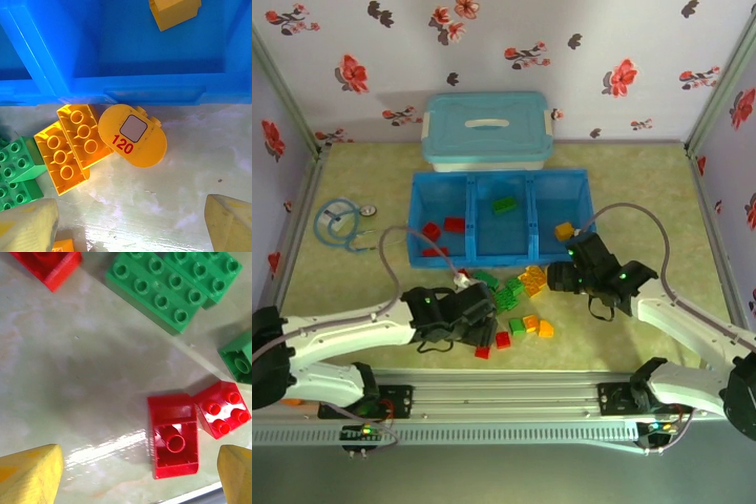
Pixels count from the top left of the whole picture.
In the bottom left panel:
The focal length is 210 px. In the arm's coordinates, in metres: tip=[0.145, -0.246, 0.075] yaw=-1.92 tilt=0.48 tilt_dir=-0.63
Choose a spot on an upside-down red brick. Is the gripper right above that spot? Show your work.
Upside-down red brick: at (173, 436)
Spot straight below the gripper: (128, 411)
Gap right in the image ~ 0.029 m
Gap up in the image ~ -0.013 m
Image right, in the arm's axes = (cos(yaw), sin(yaw)) = (cos(-1.92), sin(-1.92)) = (-0.342, -0.940)
Image up, in the arm's axes = (-sin(yaw), cos(yaw)) = (0.940, -0.342)
Move = gap right * image right + gap up * image up = 0.029 * (-0.342, -0.940) + (-0.013) * (0.940, -0.342) = (-0.022, -0.023) m
New position = tip + move = (0.145, -0.246) + (-0.022, -0.023) = (0.123, -0.269) m
Length of the move = sqrt((-0.022)**2 + (-0.023)**2) = 0.032 m
Lined up (within 0.02 m)? 0.032 >= 0.02, so no
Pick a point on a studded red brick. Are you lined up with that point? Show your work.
Studded red brick: at (223, 409)
Spot straight below the gripper: (128, 411)
Gap right in the image ~ 0.069 m
Gap up in the image ~ 0.004 m
Image right, in the arm's axes = (cos(yaw), sin(yaw)) = (cos(-1.92), sin(-1.92)) = (-0.342, -0.940)
Image up, in the arm's axes = (-sin(yaw), cos(yaw)) = (0.940, -0.342)
Move = gap right * image right + gap up * image up = 0.069 * (-0.342, -0.940) + 0.004 * (0.940, -0.342) = (-0.020, -0.066) m
New position = tip + move = (0.145, -0.246) + (-0.020, -0.066) = (0.125, -0.312) m
Length of the move = sqrt((-0.020)**2 + (-0.066)**2) = 0.069 m
Lined up (within 0.02 m)? 0.069 >= 0.02, so no
